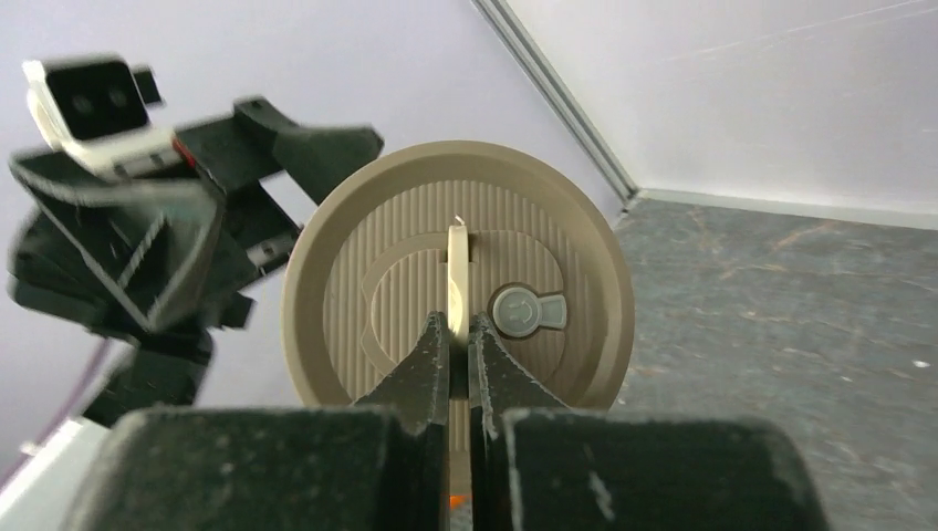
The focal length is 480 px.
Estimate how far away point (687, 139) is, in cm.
68.7
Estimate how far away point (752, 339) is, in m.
0.538
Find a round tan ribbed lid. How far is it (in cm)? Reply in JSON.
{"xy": [549, 284], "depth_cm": 15.9}
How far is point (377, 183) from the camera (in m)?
0.159
